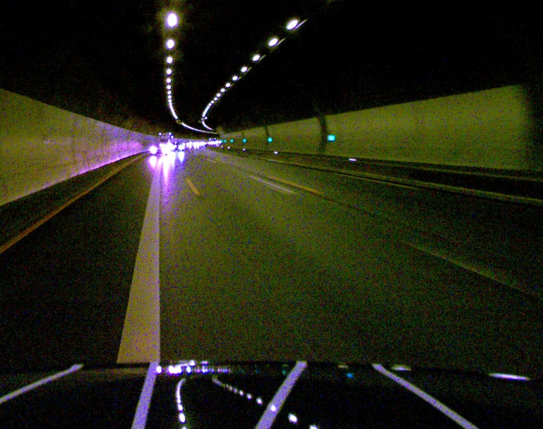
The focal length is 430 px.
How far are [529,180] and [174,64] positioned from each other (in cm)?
2259

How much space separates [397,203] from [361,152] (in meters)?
17.6

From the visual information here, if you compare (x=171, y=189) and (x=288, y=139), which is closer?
(x=171, y=189)

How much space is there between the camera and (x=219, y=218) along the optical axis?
31.3 feet

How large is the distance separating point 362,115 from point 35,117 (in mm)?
20803

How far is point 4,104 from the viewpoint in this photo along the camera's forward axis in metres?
9.66

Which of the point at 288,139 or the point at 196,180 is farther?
the point at 288,139

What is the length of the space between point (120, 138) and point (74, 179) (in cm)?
2241

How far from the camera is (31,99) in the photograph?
456 inches

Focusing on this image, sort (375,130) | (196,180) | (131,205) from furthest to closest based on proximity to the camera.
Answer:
1. (375,130)
2. (196,180)
3. (131,205)

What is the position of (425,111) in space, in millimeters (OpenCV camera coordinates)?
(6894, -4945, 22540)

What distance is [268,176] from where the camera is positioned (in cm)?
2016

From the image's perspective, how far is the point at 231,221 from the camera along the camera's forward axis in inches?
364

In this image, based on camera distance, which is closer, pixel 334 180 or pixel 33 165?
pixel 33 165

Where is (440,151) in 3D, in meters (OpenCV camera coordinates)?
(7.19, -2.98, 21.93)

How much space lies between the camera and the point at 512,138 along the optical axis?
18.0 metres

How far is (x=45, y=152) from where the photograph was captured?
555 inches

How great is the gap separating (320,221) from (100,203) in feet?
19.1

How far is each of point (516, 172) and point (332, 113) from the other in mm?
16479

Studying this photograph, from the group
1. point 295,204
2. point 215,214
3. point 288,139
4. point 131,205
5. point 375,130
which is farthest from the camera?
point 288,139

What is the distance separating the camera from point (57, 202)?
10960mm

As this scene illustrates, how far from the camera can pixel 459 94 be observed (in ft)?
65.3

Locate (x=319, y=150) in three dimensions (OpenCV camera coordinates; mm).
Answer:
(3496, -5214, 36480)
